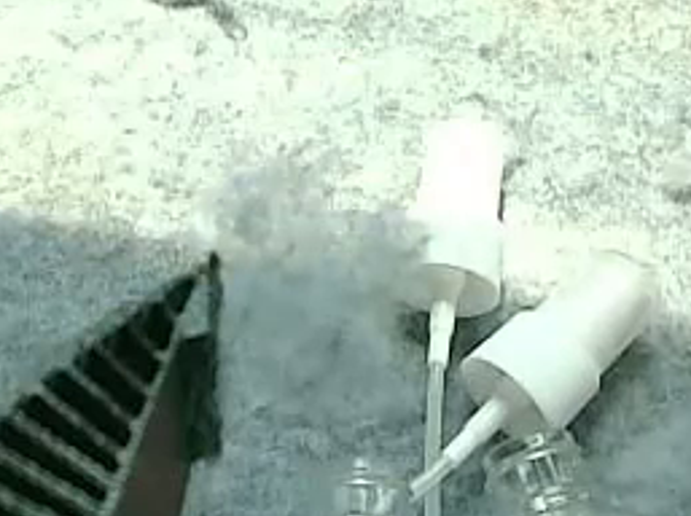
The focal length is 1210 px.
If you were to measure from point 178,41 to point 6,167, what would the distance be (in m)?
0.055

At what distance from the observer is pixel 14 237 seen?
270 mm

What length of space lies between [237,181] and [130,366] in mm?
163

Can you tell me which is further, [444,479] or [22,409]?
[444,479]

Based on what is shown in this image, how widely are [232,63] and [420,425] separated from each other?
103 millimetres

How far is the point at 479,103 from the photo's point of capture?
0.977 feet

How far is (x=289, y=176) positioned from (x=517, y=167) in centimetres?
5.4

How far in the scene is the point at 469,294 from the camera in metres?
0.260

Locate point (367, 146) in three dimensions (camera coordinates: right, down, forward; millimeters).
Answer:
(5, -27, 289)

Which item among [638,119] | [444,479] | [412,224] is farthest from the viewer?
[638,119]

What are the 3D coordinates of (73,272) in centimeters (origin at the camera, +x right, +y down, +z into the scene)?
(-6.0, 0.3, 26.7)

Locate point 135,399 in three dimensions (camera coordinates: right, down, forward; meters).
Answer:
(-0.020, 0.013, 0.115)

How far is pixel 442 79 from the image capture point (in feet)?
0.987

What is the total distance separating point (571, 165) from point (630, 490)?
7.8 centimetres

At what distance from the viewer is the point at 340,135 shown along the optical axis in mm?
290

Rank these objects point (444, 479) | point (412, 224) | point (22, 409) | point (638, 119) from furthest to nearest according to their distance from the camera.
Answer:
point (638, 119) > point (412, 224) > point (444, 479) > point (22, 409)

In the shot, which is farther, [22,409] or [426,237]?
[426,237]

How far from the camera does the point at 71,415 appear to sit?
0.357ft

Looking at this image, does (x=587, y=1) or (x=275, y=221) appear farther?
(x=587, y=1)

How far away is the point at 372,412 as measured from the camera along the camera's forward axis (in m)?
0.256

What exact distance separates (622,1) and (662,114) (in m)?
0.037

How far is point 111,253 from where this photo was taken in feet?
0.885

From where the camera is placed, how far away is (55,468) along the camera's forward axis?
4.11 inches
